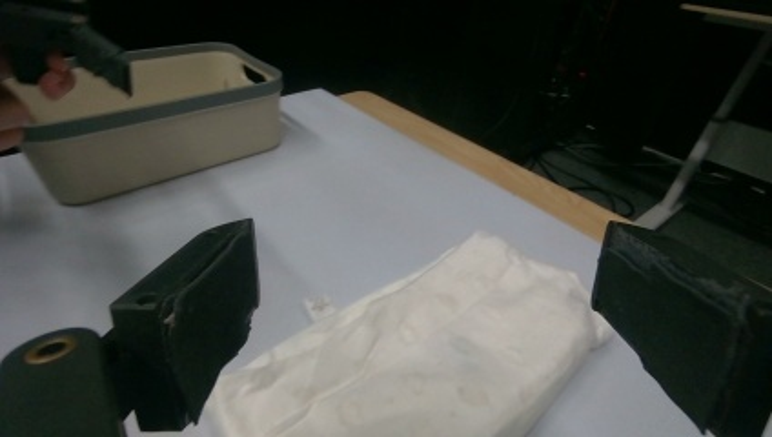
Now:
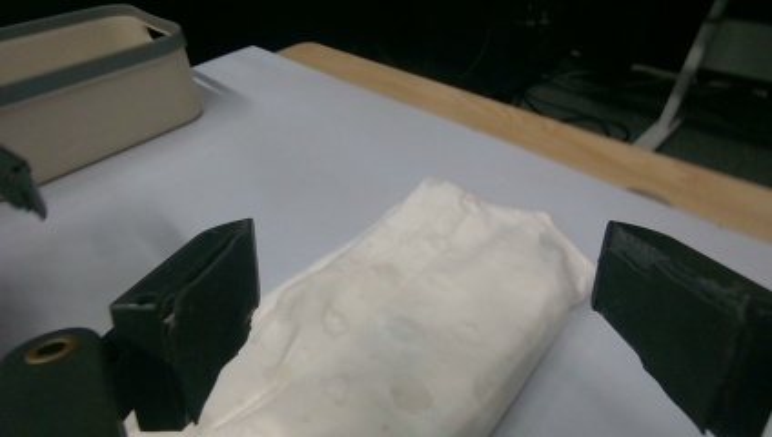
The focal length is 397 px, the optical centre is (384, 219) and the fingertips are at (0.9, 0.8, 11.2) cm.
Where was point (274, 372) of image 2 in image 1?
[360, 365]
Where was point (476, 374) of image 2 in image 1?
[521, 385]
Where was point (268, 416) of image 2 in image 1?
[360, 396]
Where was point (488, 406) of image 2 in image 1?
[529, 410]
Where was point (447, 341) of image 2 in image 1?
[498, 359]
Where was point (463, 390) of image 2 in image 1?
[512, 395]
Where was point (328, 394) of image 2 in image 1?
[408, 385]
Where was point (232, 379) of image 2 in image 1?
[328, 366]
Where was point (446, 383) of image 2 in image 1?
[499, 388]
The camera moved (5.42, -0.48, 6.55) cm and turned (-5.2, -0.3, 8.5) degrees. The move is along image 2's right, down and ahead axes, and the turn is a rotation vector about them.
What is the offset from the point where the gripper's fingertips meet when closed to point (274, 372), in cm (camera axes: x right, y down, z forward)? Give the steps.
Same point in image 1: (360, 365)
Lens distortion: small
Corrected for the turn = (360, 365) rotated by (5.2, 0.3, -8.5) degrees = (381, 327)
Parallax in x = 381 - 274 = 107 px
Pixels from centre = 381 - 384 = -3 px
Depth = (focal length * move right - pixels from centre * move ahead) / parallax = (397 * 5.42 - (-3) * 6.55) / 107 = (2151.74 - (-19.65)) / 107 = 2171.39 / 107 = 20.3 cm
Right of the camera = (x - centre x) * depth / focal length = (274 - 384) * 20.3 / 397 = -5.6 cm
Down from the camera = (y - centre y) * depth / focal length = (372 - 219) * 20.3 / 397 = 7.8 cm
Offset = (right, down, depth) - fingertips = (-5.6, 7.8, 20.3) - (0.9, 0.8, 11.2) = (-6.5, 7.0, 9.1) cm
If I closed now, would that point be between the fingertips? no
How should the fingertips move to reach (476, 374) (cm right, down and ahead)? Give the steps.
Same point in image 1: (521, 385)
Lens distortion: small
Corrected for the turn = (521, 385) rotated by (5.2, 0.3, -8.5) degrees = (539, 323)
Parallax in x = 539 - 476 = 63 px
Pixels from centre = 539 - 384 = 155 px
Depth = (focal length * move right - pixels from centre * move ahead) / parallax = (397 * 5.42 - 155 * 6.55) / 63 = (2151.74 - 1015.25) / 63 = 1136.49 / 63 = 18.0 cm
Right of the camera = (x - centre x) * depth / focal length = (476 - 384) * 18.0 / 397 = 4.2 cm
Down from the camera = (y - centre y) * depth / focal length = (374 - 219) * 18.0 / 397 = 7.0 cm
Offset = (right, down, depth) - fingertips = (4.2, 7.0, 18.0) - (0.9, 0.8, 11.2) = (3.3, 6.2, 6.8) cm
If I closed now, would that point be between the fingertips? no
